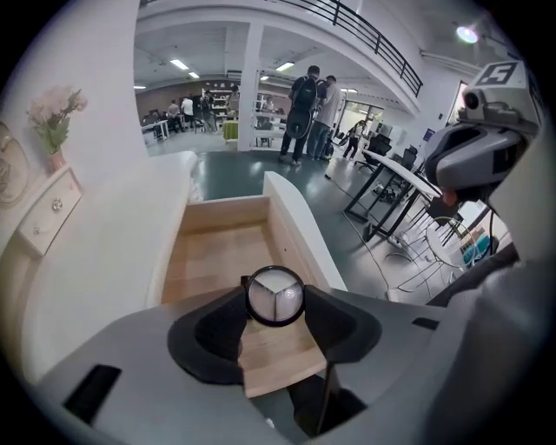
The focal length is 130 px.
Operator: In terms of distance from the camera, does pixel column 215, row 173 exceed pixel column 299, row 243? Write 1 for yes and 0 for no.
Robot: 1
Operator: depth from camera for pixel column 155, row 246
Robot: 10.9cm
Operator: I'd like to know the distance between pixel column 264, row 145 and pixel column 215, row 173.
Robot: 179.8cm
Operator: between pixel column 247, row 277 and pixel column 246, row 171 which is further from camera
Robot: pixel column 246, row 171
